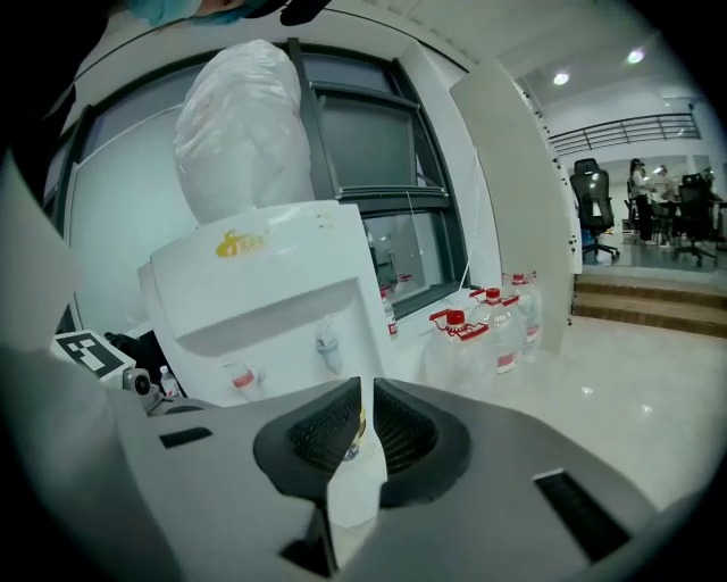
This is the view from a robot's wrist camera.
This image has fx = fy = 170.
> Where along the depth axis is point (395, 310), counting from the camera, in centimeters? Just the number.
106.2
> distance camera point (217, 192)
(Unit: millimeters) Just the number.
176
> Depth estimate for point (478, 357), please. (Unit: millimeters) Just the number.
468
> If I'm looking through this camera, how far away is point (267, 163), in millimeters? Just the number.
183
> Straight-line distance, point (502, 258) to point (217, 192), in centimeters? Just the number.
135.0
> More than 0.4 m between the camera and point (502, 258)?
Yes
